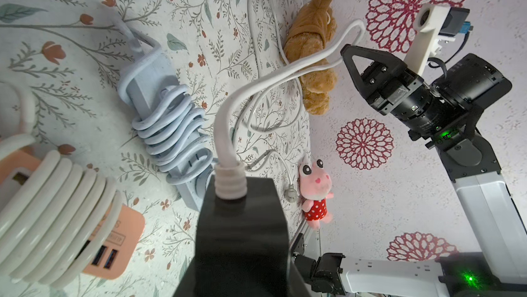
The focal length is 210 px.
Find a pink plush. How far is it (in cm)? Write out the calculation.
Pixel: (316, 182)
Edge pixels: (313, 163), (319, 220)
Size in the image = √((319 − 313)² + (220 − 163)²) = 57 px
Actual size ≈ 17.8 cm
Distance = focal length × actual size ÷ size in the image = 210 × 17.8 ÷ 57 = 65.6 cm
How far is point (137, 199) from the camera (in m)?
0.218
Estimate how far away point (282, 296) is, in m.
0.072
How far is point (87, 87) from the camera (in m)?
0.180
